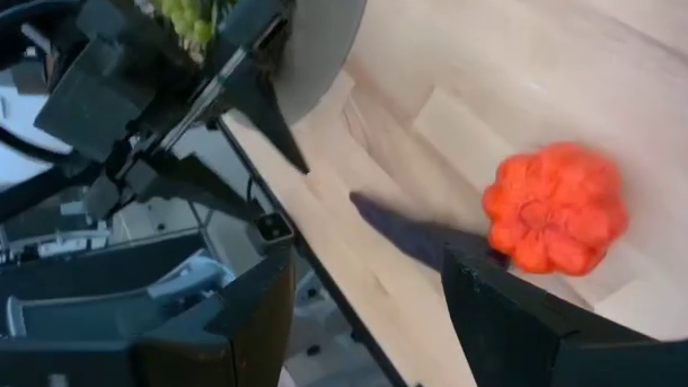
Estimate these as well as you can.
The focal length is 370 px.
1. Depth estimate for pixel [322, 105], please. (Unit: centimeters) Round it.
40 centimeters
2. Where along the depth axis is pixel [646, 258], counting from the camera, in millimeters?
218 millimeters
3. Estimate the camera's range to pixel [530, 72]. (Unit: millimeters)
250 millimeters
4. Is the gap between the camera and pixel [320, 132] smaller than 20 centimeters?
no
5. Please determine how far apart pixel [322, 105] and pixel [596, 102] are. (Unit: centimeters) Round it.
25 centimeters
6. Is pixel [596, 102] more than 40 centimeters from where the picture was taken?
no
